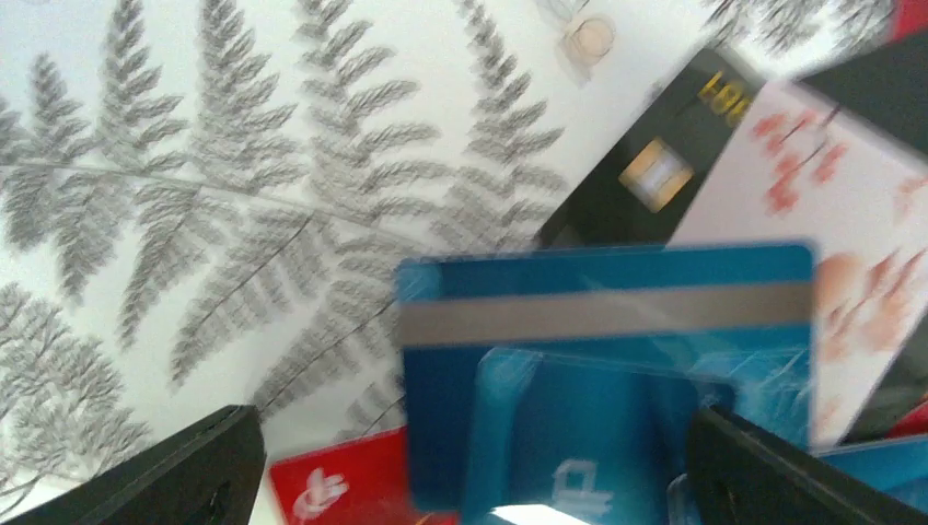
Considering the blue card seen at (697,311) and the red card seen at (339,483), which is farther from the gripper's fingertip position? blue card
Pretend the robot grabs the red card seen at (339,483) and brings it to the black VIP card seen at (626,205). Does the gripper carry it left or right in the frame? right
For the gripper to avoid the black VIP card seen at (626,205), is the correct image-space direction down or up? down
